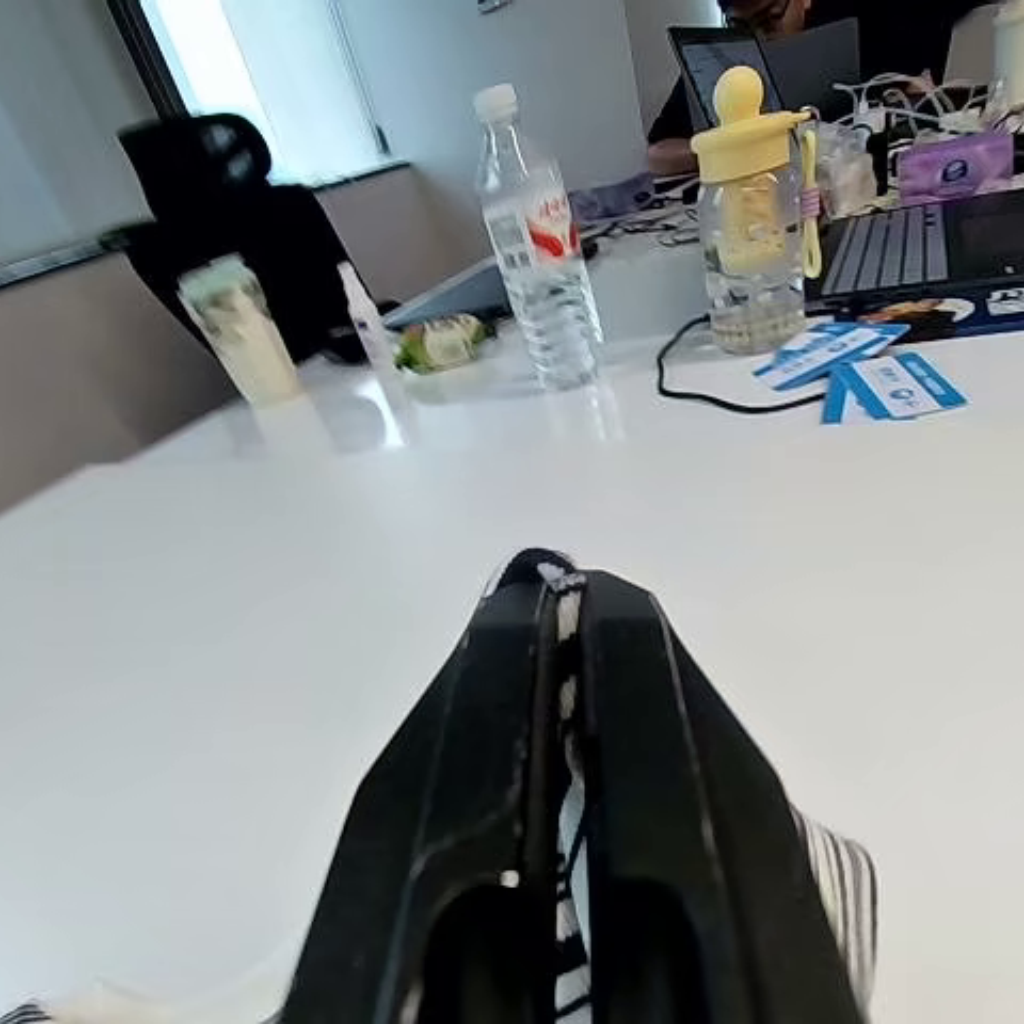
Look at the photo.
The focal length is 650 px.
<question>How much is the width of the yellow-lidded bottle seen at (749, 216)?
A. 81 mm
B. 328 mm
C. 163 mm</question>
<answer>A.</answer>
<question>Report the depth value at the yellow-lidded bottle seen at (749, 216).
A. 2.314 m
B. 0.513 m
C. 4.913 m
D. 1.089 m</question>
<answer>B.</answer>
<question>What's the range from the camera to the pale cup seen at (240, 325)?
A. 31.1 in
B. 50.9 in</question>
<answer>A.</answer>
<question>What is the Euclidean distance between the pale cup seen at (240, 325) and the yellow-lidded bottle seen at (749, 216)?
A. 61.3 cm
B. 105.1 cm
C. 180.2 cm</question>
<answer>A.</answer>
